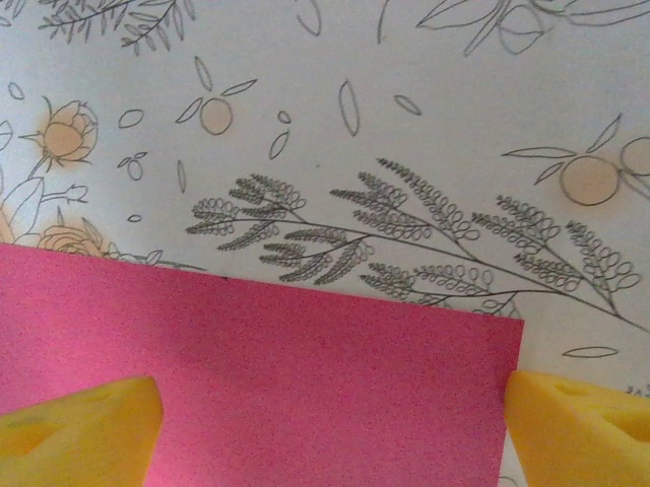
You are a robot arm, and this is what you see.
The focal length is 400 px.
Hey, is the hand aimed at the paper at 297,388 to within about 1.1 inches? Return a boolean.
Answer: True
